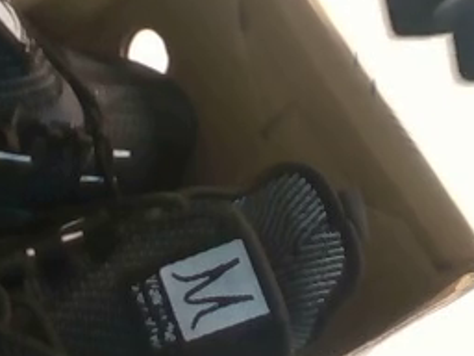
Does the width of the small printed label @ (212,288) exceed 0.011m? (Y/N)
Y.
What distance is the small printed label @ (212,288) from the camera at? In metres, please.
About 0.342m.
